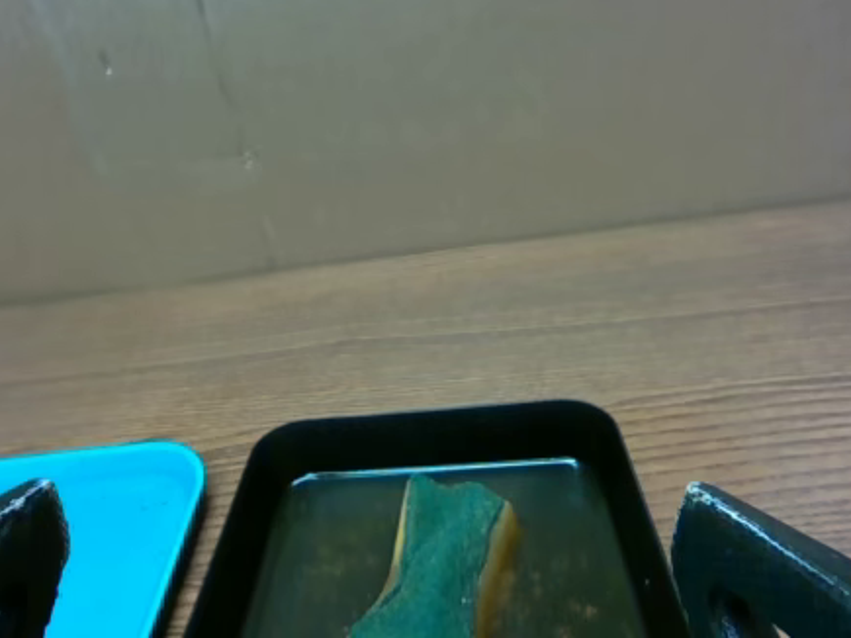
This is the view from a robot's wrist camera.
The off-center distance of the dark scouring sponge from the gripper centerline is 1 inch to the right.
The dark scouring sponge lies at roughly 10 inches from the camera.
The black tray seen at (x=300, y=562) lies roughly 10 inches from the fingertips.
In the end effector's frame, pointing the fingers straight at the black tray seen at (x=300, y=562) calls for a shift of 1 inch to the left and 7 inches down.
